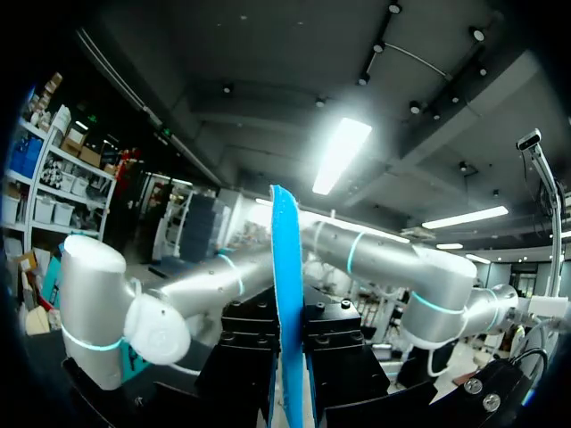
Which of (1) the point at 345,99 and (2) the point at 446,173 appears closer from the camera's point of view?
(1) the point at 345,99

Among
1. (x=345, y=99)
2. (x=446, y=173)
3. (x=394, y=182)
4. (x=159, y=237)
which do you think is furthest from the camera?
(x=394, y=182)

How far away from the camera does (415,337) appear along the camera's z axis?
0.24 metres

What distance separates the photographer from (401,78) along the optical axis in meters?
1.41

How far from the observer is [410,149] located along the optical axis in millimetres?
2223

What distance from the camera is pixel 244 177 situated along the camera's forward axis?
650.4 cm

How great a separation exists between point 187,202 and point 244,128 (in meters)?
2.05

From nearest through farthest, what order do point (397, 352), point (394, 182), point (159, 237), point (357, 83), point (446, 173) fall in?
1. point (397, 352)
2. point (357, 83)
3. point (446, 173)
4. point (159, 237)
5. point (394, 182)

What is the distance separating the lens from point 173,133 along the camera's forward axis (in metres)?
2.97

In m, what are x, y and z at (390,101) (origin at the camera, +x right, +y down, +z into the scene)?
(1.256, -1.567, 1.853)

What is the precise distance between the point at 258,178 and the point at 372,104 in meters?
5.00

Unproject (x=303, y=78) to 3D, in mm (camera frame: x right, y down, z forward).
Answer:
(129, -1879, 1947)

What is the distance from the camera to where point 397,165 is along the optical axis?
2.73 meters

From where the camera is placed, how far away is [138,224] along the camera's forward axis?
10.475 ft

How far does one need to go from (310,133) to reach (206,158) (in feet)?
9.25

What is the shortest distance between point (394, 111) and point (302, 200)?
4.40 metres

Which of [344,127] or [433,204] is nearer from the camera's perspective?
[344,127]

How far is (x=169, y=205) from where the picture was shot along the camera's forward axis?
384.8cm

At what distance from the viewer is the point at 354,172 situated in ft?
13.81

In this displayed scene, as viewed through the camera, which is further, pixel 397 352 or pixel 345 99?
pixel 345 99

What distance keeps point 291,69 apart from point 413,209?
16.568 ft

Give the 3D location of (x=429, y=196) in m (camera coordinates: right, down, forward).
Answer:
(3.371, -0.614, 3.783)

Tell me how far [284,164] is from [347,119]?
3.73m
